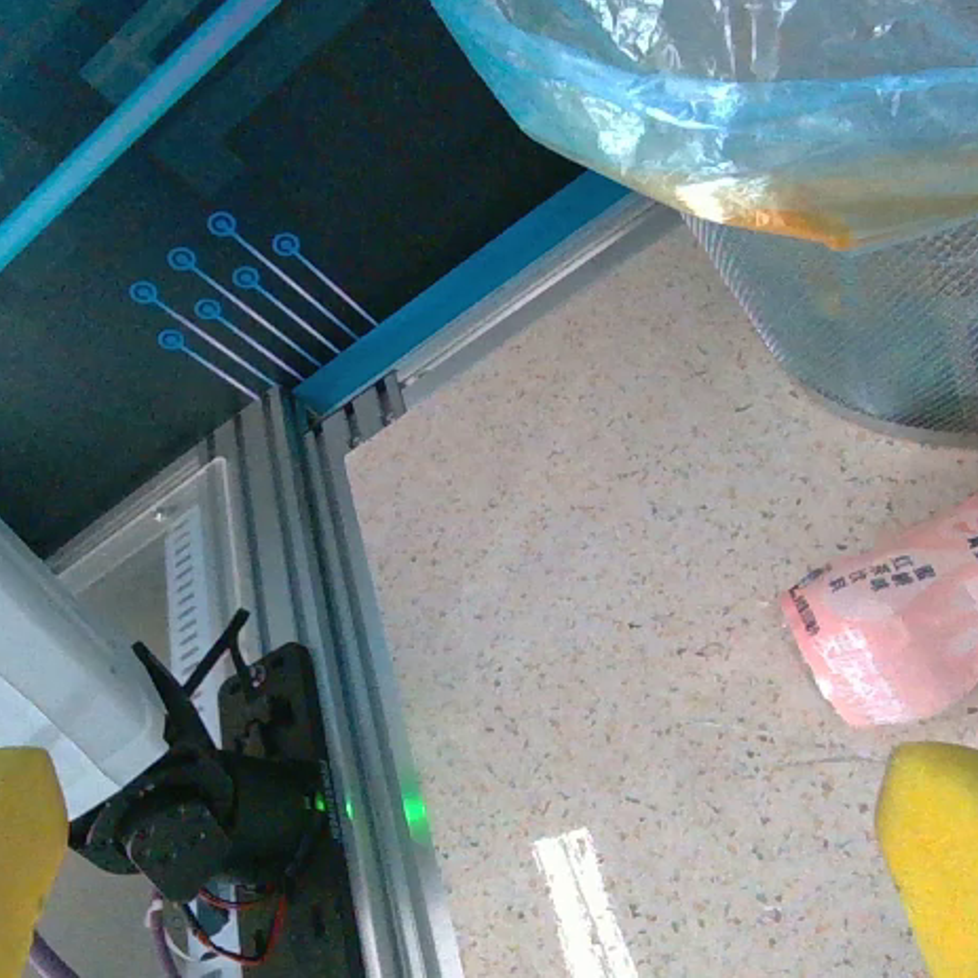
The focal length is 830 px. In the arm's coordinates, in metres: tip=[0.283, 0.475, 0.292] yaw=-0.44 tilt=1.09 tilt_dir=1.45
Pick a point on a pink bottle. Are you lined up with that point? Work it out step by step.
Pink bottle: pixel (949, 588)
Where the gripper would land if lowered vertically: (869, 912)
Error right in the image ≈ 0.055 m
Error up in the image ≈ 0.090 m
Image right, in the arm's axes = (cos(yaw), sin(yaw)) = (cos(-0.44), sin(-0.44)) = (0.905, -0.426)
Image up, in the arm's axes = (-sin(yaw), cos(yaw)) = (0.426, 0.905)
Move = error right · image right + error up · image up = 0.055 · (0.905, -0.426) + 0.090 · (0.426, 0.905) = (0.088, 0.058) m
Goal = tip + move = (0.283, 0.475) + (0.088, 0.058) = (0.371, 0.533) m
Length of the move = √(0.088² + 0.058²) = 0.105 m
Lined up (within 0.02 m)? 0.105 ≥ 0.02, so no
